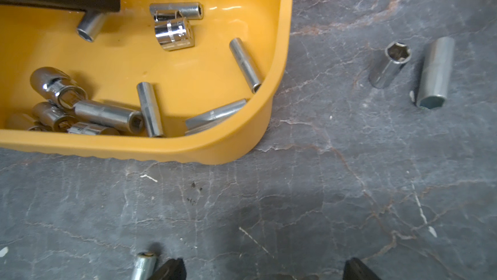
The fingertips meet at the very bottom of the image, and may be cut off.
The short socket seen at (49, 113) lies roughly 19.0 centimeters from the fingertips.
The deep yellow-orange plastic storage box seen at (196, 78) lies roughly 14.3 centimeters from the fingertips.
